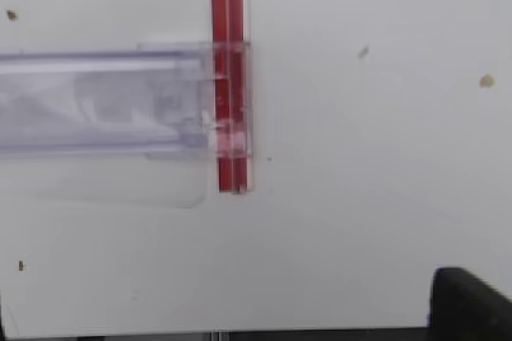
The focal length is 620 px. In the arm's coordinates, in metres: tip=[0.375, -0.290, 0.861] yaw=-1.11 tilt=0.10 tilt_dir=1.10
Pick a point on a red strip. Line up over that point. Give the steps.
Red strip: at (226, 104)
Going straight down, the gripper lands at: (229, 154)
Error right in the image ≈ -0.001 m
Error up in the image ≈ 0.017 m
Image right, in the arm's axes = (cos(yaw), sin(yaw)) = (cos(-1.11), sin(-1.11)) = (0.445, -0.896)
Image up, in the arm's axes = (-sin(yaw), cos(yaw)) = (0.896, 0.445)
Move = error right × image right + error up × image up = -0.001 × (0.445, -0.896) + 0.017 × (0.896, 0.445) = (0.015, 0.008) m
New position = tip + move = (0.375, -0.290) + (0.015, 0.008) = (0.390, -0.282) m
Length of the move = √(0.015² + 0.008²) = 0.017 m
Lined up already (within 0.02 m)? 0.017 < 0.02, so yes
